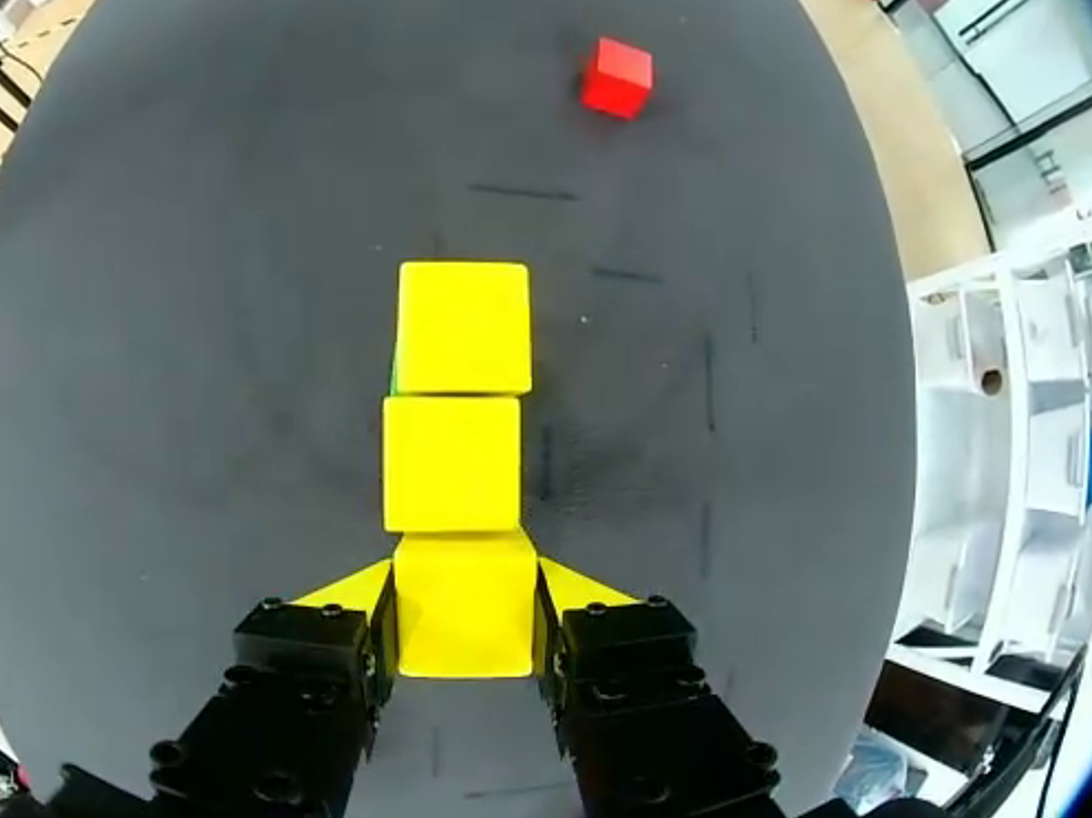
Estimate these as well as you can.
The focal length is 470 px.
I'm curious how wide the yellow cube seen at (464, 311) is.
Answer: 0.030 m.
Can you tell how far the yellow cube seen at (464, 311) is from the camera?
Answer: 0.104 m.
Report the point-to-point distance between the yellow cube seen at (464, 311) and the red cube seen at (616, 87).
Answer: 0.179 m.
